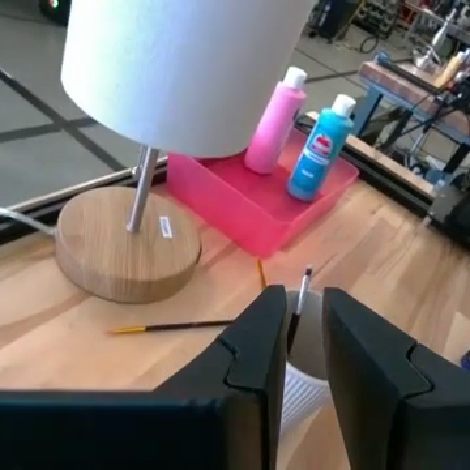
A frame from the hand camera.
1. If the camera pans steadily, which direction, left or right, makes the beige ribbed paper cup drop out of view soonest?
left
2. With the gripper at the image centre, which of its sides is more likely to bump the beige ribbed paper cup, left or right?
right
